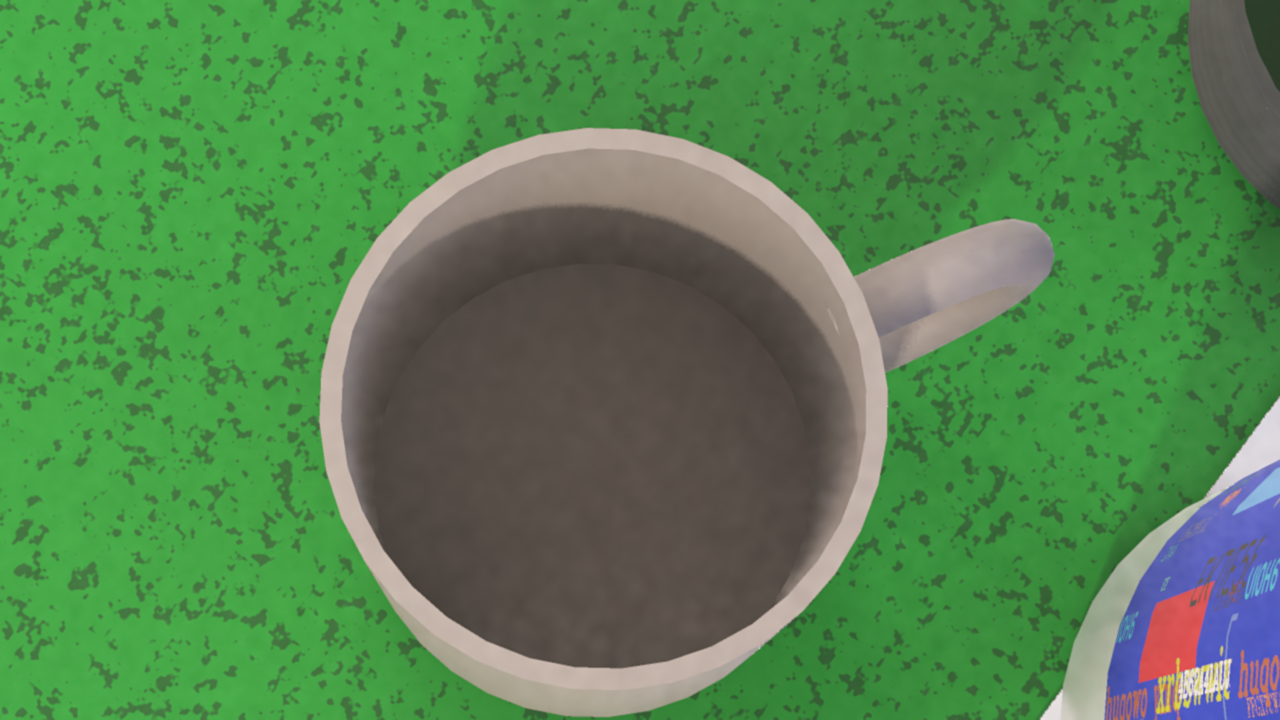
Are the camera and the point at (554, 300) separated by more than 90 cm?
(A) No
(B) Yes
(A) No
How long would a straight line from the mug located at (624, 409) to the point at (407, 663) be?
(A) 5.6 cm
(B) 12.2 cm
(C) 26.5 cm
(A) 5.6 cm
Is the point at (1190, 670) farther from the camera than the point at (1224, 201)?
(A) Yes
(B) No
(B) No
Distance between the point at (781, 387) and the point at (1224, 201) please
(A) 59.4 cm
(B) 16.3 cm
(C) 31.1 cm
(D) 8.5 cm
(D) 8.5 cm
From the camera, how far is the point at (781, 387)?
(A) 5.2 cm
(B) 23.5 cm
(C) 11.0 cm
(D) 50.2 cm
(D) 50.2 cm
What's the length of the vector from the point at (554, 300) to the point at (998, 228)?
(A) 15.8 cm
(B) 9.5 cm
(B) 9.5 cm
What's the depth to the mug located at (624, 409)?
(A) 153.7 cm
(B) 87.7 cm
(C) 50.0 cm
(C) 50.0 cm
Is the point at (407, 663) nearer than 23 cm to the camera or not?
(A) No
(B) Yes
(A) No
